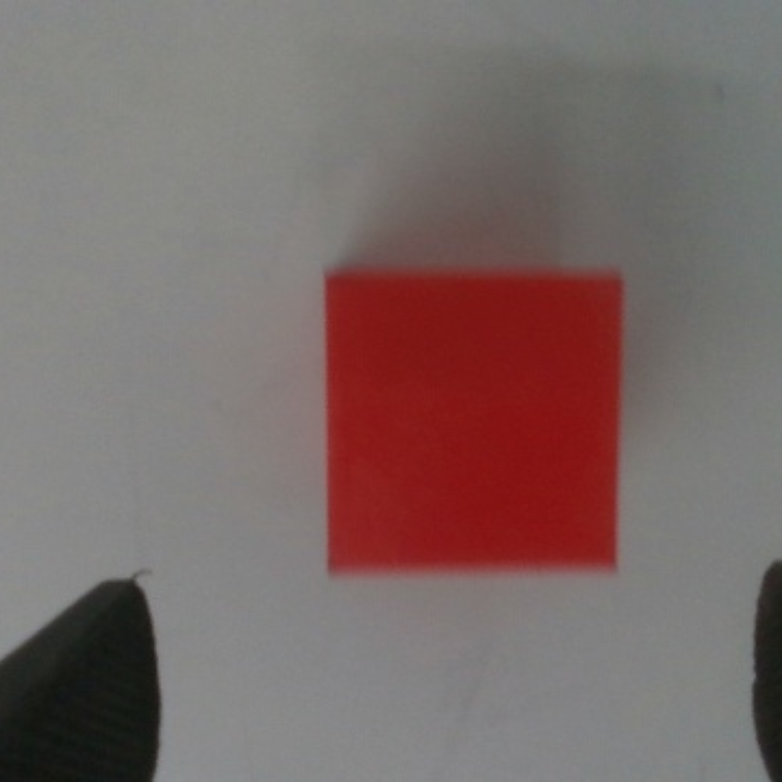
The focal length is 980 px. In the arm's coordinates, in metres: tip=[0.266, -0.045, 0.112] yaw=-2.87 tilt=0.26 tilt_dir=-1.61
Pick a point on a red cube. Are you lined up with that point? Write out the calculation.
Red cube: pixel (474, 420)
Where the gripper would land: (433, 531)
Gap right in the picture ≈ 0.007 m
Gap up in the picture ≈ 0.019 m
Picture right, in the arm's axes = (cos(yaw), sin(yaw)) = (cos(-2.87), sin(-2.87)) = (-0.963, -0.268)
Picture up, in the arm's axes = (-sin(yaw), cos(yaw)) = (0.268, -0.963)
Move = gap right * picture right + gap up * picture up = 0.007 * (-0.963, -0.268) + 0.019 * (0.268, -0.963) = (-0.002, -0.020) m
New position = tip + move = (0.266, -0.045) + (-0.002, -0.020) = (0.264, -0.065) m
Distance to move = sqrt((-0.002)^2 + (-0.020)^2) = 0.02010 m
Lined up (within 0.02 m)? 0.02010 >= 0.02, so no
